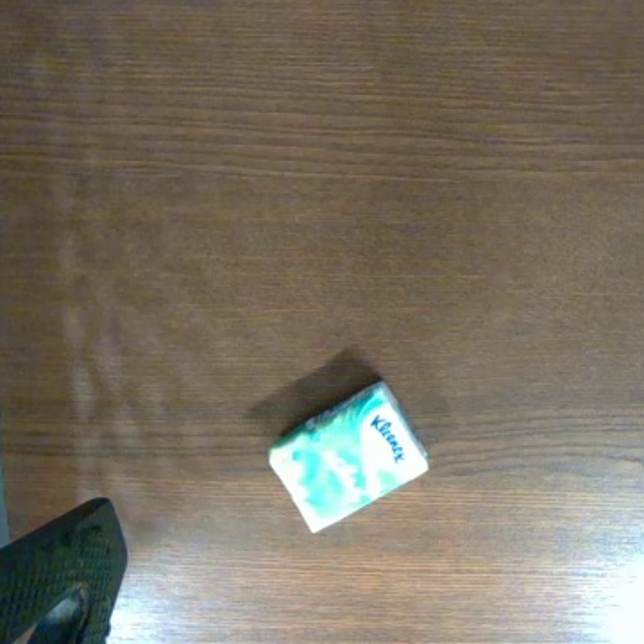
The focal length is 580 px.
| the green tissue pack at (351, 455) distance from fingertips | 0.22 meters. |
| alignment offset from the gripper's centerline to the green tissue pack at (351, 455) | 0.03 meters left, 0.13 meters down. |
